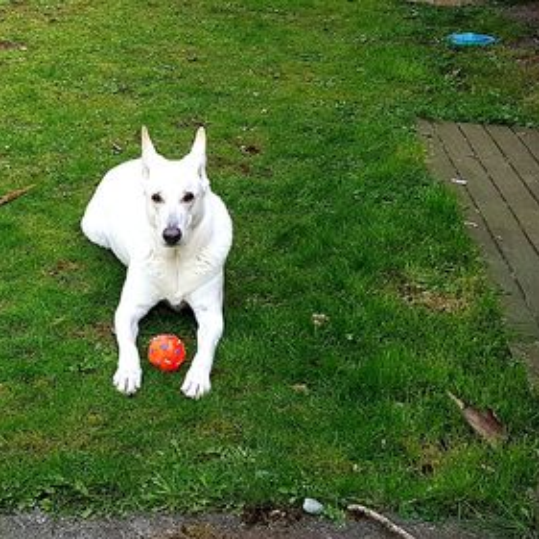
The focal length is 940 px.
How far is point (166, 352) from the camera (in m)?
4.492
